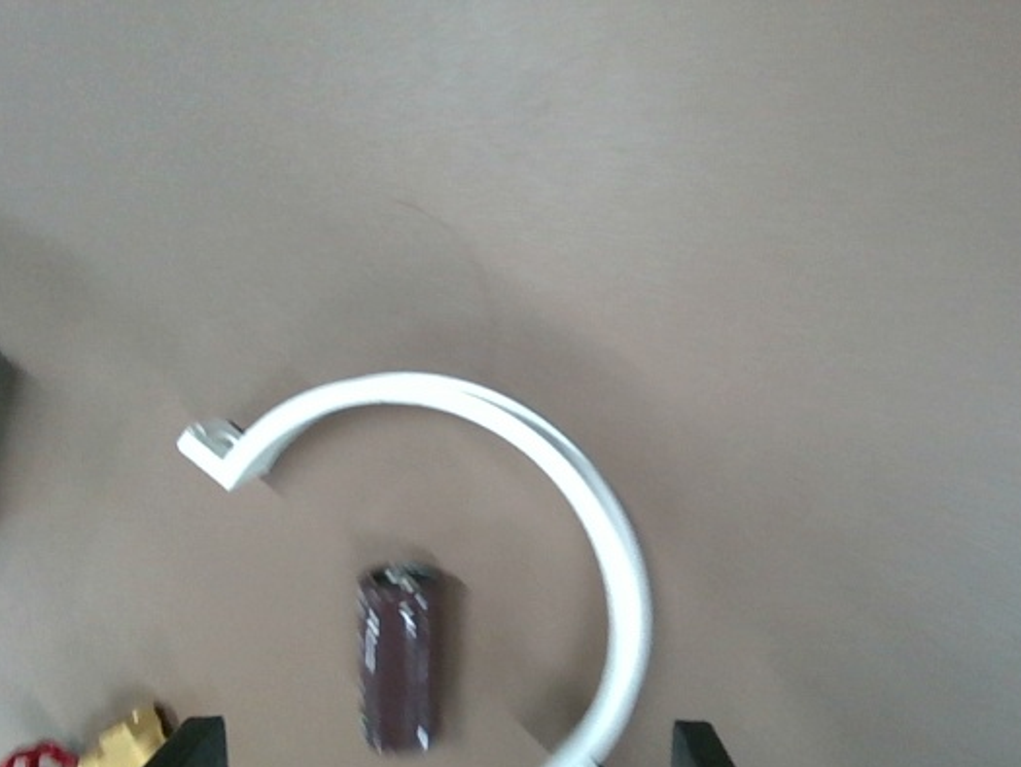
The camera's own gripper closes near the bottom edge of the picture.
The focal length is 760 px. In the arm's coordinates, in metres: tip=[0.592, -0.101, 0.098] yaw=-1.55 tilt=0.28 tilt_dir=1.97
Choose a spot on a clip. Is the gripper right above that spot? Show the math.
Clip: pixel (592, 532)
Where the gripper would land: (544, 598)
Error right in the picture ≈ 0.020 m
Error up in the picture ≈ 0.032 m
Picture right, in the arm's axes = (cos(yaw), sin(yaw)) = (cos(-1.55), sin(-1.55)) = (0.021, -1.000)
Picture up, in the arm's axes = (-sin(yaw), cos(yaw)) = (1.000, 0.021)
Move = error right × picture right + error up × picture up = 0.020 × (0.021, -1.000) + 0.032 × (1.000, 0.021) = (0.032, -0.019) m
Target = tip + move = (0.592, -0.101) + (0.032, -0.019) = (0.624, -0.120) m
Length of the move = √(0.032² + (-0.019)²) = 0.037 m
Lined up (within 0.02 m)? 0.037 ≥ 0.02, so no
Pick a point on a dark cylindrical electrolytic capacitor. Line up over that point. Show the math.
Dark cylindrical electrolytic capacitor: pixel (397, 657)
Where the gripper would land: (544, 598)
Error right in the picture ≈ -0.047 m
Error up in the picture ≈ -0.017 m
Picture right, in the arm's axes = (cos(yaw), sin(yaw)) = (cos(-1.55), sin(-1.55)) = (0.021, -1.000)
Picture up, in the arm's axes = (-sin(yaw), cos(yaw)) = (1.000, 0.021)
Move = error right × picture right + error up × picture up = -0.047 × (0.021, -1.000) + (-0.017) × (1.000, 0.021) = (-0.018, 0.047) m
Target = tip + move = (0.592, -0.101) + (-0.018, 0.047) = (0.574, -0.054) m
Length of the move = √((-0.018)² + 0.047²) = 0.050 m
Lined up before the move (within 0.02 m)? 0.050 ≥ 0.02, so no
